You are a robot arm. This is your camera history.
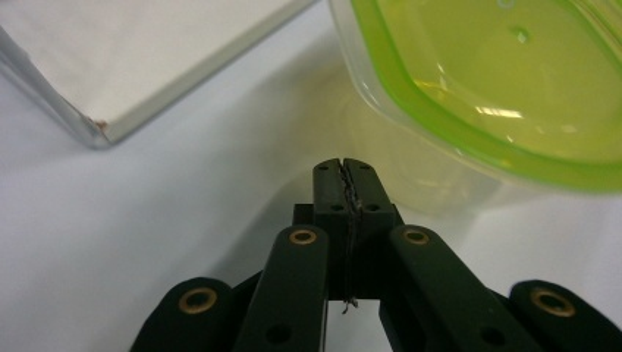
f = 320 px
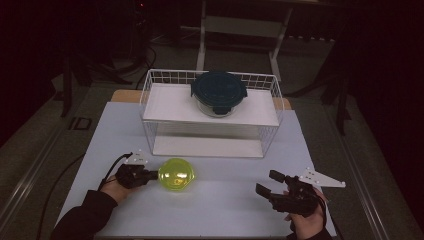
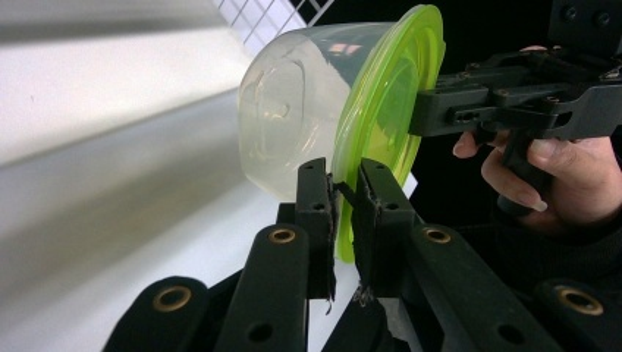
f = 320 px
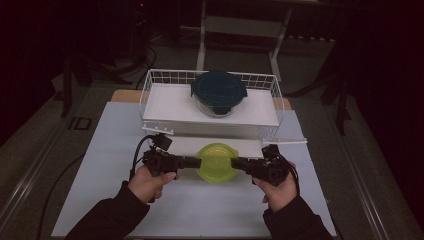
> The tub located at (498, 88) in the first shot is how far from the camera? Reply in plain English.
In camera coordinates, the tub located at (498, 88) in the first shot has a depth of 16.7 centimetres.
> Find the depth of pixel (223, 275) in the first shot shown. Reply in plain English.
Pixel (223, 275) in the first shot shown sits 10.6 centimetres from the camera.
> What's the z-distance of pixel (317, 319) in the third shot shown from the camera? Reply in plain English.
The camera is separated from pixel (317, 319) in the third shot shown by 29.6 centimetres.
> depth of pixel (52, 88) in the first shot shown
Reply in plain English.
The z-distance from the camera to pixel (52, 88) in the first shot shown is 11.4 centimetres.
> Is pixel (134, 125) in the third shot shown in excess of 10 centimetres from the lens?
Yes
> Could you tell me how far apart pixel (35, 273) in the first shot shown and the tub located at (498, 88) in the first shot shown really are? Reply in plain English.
The straight-line distance between pixel (35, 273) in the first shot shown and the tub located at (498, 88) in the first shot shown is 21.2 centimetres.
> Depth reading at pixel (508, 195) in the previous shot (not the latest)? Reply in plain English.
Pixel (508, 195) in the previous shot (not the latest) has a depth from the camera of 22.6 centimetres.
